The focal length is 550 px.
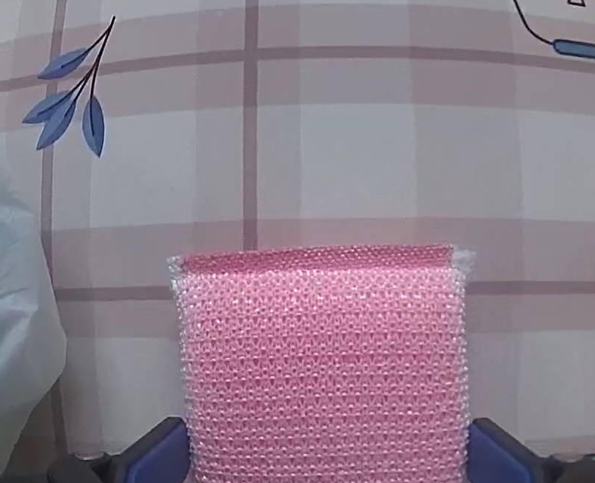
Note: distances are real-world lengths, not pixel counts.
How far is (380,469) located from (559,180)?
12.6 centimetres

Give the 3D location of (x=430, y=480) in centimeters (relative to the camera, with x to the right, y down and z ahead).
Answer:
(3.4, 6.0, 12.8)

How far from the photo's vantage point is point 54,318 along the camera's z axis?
6.77 inches

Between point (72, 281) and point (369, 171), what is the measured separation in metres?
0.116

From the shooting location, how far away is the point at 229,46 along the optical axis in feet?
0.615

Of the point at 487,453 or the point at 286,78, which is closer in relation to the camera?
the point at 487,453

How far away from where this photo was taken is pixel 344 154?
19.0cm

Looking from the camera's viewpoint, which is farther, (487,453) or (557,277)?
(557,277)

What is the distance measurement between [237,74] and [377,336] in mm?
107

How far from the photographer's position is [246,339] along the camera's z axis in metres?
0.137

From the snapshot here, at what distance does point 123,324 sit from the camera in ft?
0.636

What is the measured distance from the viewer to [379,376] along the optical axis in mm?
132

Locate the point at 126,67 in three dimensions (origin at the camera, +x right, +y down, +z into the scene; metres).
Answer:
(-0.064, -0.066, 0.192)

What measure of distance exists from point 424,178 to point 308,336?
0.083 meters

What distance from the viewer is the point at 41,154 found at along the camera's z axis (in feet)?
0.639

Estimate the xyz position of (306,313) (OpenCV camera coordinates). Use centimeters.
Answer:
(0.2, 1.8, 13.6)

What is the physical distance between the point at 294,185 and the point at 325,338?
0.070 meters

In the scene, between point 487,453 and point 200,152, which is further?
point 200,152

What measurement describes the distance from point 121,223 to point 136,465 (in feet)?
0.350

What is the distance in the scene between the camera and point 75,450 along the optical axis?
0.642 ft

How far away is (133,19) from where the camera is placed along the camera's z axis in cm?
19.1
